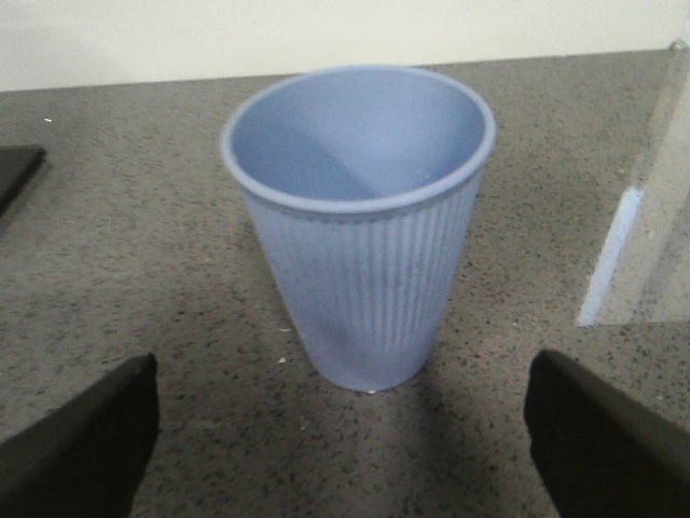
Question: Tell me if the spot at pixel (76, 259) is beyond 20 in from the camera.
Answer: Nope

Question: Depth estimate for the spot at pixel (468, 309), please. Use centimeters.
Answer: 24.5 cm

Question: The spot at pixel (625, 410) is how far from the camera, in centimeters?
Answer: 8.2 cm

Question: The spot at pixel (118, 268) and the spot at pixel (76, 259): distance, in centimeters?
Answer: 2.7 cm

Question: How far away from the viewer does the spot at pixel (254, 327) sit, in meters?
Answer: 0.245 m

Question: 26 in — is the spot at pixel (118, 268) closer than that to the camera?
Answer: Yep

